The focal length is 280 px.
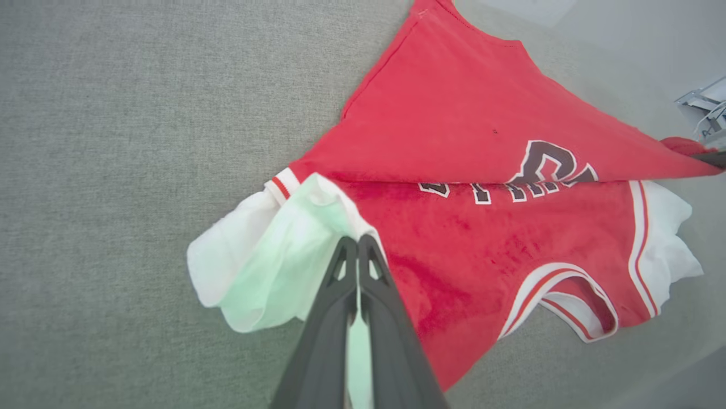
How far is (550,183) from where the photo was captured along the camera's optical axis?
22.5 cm

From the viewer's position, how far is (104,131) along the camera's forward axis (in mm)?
151

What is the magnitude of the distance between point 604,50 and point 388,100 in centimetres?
44.2

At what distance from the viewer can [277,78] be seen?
0.20m

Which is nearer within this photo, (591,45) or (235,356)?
(235,356)

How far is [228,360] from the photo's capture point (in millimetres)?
134

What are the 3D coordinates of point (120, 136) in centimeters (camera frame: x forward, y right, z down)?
(15.2, -13.6, -3.3)

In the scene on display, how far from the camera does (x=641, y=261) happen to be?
23.4cm

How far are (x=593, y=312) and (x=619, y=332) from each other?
5.0cm

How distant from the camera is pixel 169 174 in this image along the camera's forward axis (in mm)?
152

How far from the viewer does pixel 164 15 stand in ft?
0.64

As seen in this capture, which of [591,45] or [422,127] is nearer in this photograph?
[422,127]

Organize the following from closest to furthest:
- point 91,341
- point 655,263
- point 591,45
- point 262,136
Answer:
point 91,341, point 262,136, point 655,263, point 591,45

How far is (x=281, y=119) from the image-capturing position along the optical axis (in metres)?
0.18

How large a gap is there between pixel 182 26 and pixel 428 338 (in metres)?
0.26

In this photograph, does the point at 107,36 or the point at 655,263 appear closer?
the point at 107,36

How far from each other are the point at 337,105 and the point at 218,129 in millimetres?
81

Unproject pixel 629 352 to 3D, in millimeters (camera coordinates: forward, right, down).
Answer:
(221, 227, 133)

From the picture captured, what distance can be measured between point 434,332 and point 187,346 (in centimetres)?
12.7

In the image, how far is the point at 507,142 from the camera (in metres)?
0.22

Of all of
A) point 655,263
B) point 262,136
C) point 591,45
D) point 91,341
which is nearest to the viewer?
point 91,341

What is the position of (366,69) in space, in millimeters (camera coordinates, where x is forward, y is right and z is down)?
(222, 3, -101)

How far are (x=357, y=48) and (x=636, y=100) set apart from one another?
0.40 metres
